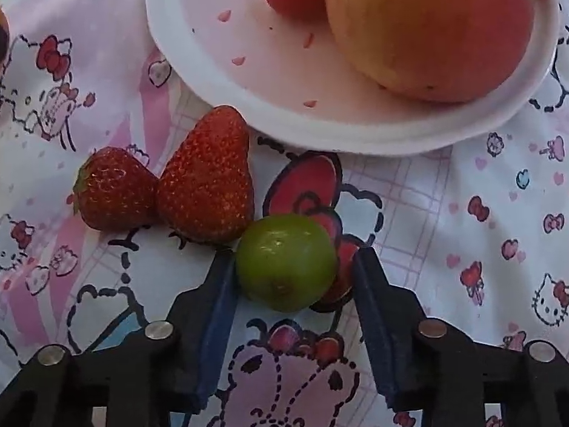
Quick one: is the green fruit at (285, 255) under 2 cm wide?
Nope
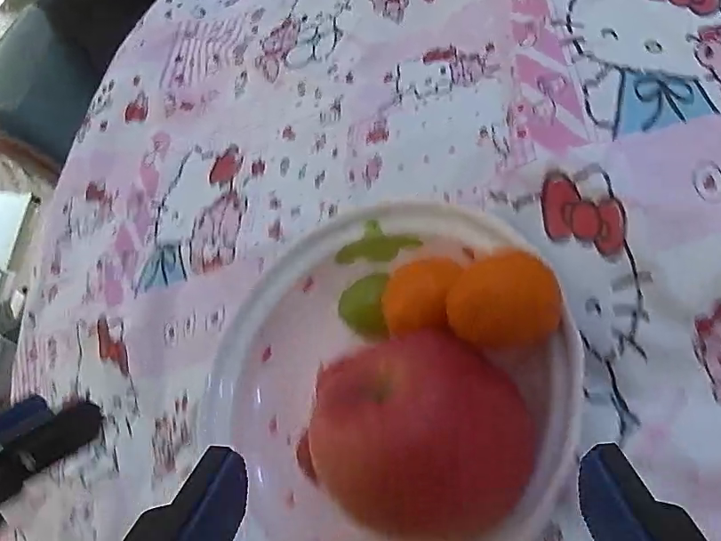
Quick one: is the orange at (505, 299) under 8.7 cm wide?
Yep
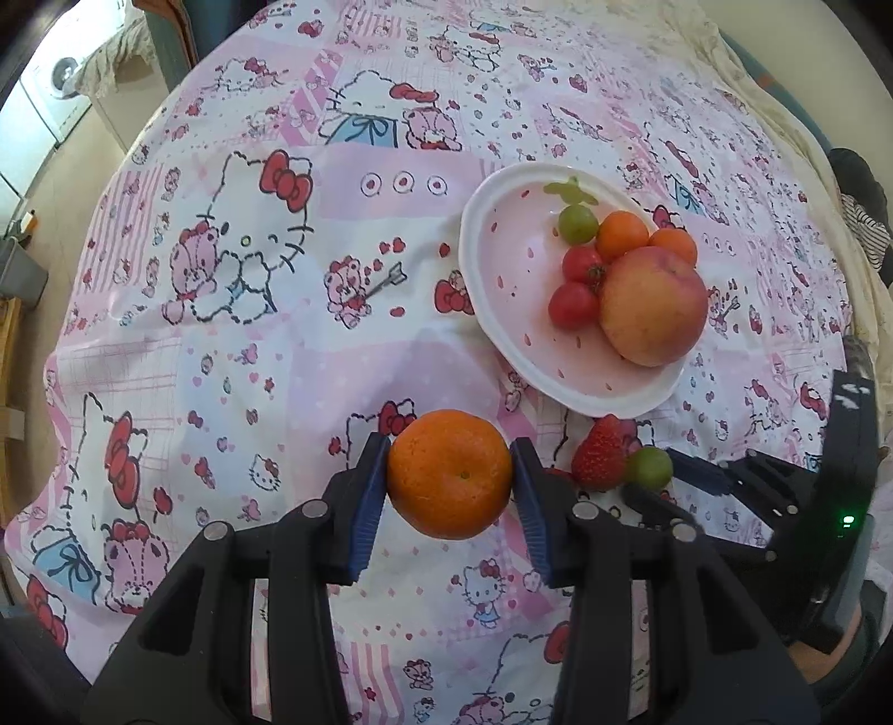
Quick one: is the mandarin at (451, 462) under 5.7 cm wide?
Yep
